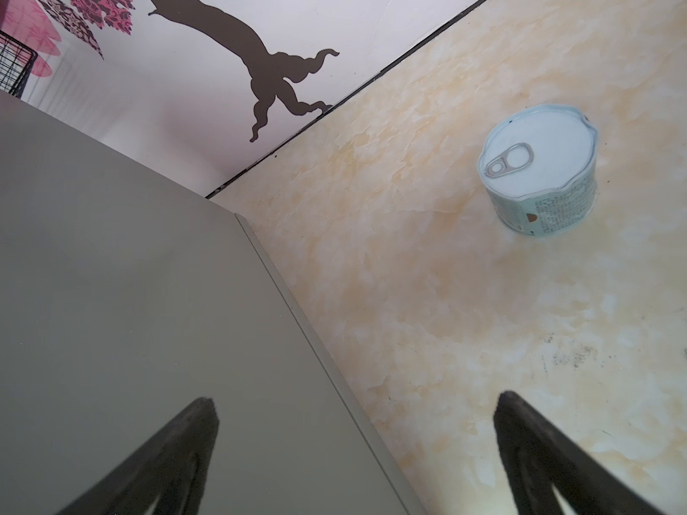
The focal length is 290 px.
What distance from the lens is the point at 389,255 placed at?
324mm

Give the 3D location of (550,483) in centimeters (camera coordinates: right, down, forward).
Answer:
(5.4, 5.4, 7.5)

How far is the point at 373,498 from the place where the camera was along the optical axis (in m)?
0.207

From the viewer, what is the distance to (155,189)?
1.303 ft

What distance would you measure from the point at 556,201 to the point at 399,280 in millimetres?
156

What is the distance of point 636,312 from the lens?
0.184 meters

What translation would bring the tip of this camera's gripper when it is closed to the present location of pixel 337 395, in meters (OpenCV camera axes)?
(-0.008, 0.076, 0.184)

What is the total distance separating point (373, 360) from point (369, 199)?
186 mm

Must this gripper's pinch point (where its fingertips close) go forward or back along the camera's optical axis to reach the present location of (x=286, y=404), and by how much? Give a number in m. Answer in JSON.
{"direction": "forward", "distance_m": 0.133}

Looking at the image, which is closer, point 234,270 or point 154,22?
point 234,270

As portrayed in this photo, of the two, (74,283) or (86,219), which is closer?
(74,283)

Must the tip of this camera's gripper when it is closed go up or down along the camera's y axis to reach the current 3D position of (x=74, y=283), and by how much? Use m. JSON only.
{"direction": "up", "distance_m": 0.031}

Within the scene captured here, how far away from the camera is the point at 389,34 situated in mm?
438

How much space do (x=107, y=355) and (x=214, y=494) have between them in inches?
3.62

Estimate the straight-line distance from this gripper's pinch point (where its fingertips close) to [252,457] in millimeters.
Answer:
115

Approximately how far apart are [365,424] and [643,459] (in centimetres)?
18.8

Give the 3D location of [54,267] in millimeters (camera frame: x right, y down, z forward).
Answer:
(-182, 6, 190)

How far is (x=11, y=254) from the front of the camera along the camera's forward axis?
17.8 cm

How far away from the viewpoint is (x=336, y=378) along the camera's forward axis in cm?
30.1

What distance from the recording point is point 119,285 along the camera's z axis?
0.217 metres

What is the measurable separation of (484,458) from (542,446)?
0.177m

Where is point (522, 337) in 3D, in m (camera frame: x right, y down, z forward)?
(0.139, 0.057, 0.221)

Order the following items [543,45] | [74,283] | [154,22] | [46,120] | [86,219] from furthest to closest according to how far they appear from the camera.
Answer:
1. [154,22]
2. [46,120]
3. [543,45]
4. [86,219]
5. [74,283]

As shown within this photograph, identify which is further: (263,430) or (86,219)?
(86,219)

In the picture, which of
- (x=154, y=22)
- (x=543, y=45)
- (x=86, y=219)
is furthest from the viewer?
(x=154, y=22)

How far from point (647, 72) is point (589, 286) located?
0.176m

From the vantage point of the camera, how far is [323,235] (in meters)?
0.407
